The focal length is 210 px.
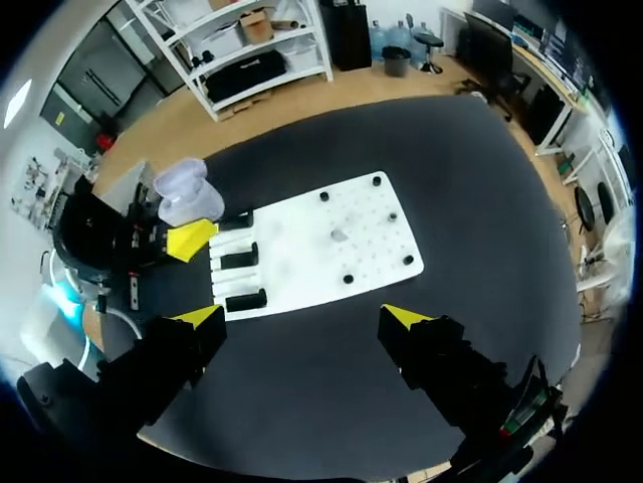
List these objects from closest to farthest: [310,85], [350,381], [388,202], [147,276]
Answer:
[350,381]
[388,202]
[147,276]
[310,85]

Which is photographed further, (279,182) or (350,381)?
(279,182)

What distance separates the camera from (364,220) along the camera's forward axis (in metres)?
0.28

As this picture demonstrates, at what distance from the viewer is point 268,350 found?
254 mm

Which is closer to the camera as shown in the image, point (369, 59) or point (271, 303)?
point (271, 303)

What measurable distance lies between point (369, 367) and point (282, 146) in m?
0.38

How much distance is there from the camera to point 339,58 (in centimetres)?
149.8

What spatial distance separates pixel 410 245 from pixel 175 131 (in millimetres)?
2542

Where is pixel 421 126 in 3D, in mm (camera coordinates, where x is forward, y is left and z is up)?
(323, -211, 204)

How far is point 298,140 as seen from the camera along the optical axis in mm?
369

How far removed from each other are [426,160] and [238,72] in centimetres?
187.2

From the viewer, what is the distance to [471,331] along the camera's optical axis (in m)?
0.20

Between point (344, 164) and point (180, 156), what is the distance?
1.89m

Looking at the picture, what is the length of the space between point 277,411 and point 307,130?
1.555 feet

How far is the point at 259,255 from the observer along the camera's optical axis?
0.30 metres

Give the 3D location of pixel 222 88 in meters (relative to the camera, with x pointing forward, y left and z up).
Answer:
(1.456, 0.775, 1.307)

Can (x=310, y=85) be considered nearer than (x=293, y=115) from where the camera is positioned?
No

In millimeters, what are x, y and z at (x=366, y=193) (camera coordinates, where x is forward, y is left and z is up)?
(294, -81, 58)

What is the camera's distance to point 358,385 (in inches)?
8.47

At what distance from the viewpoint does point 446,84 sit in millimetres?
1288

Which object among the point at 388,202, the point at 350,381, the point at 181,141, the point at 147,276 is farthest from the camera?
the point at 181,141

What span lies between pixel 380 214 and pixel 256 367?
27.4cm

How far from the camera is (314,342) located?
0.25m
